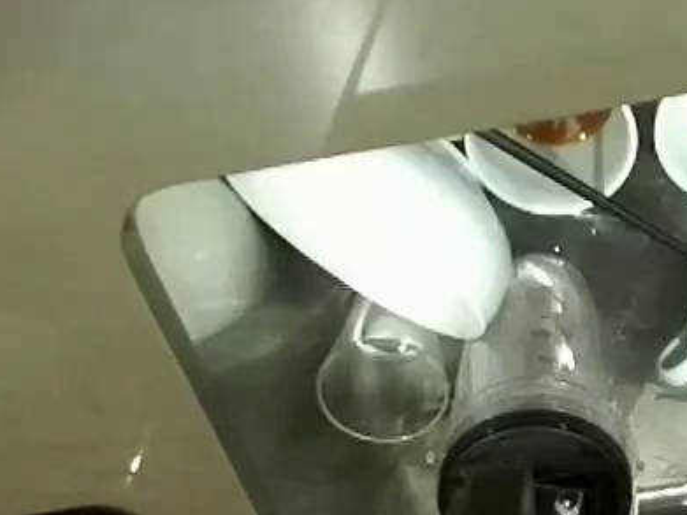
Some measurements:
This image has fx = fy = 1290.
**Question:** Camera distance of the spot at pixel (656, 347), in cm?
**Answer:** ~80.2 cm

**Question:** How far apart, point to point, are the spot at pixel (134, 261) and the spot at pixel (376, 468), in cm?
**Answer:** ~24.2 cm

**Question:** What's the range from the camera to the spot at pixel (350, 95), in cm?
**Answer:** ~54.7 cm

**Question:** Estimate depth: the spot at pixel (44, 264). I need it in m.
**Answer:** ~0.622 m

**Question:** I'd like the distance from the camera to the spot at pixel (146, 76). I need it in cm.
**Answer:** ~56.2 cm

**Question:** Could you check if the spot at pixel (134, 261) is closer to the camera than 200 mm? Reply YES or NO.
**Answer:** NO

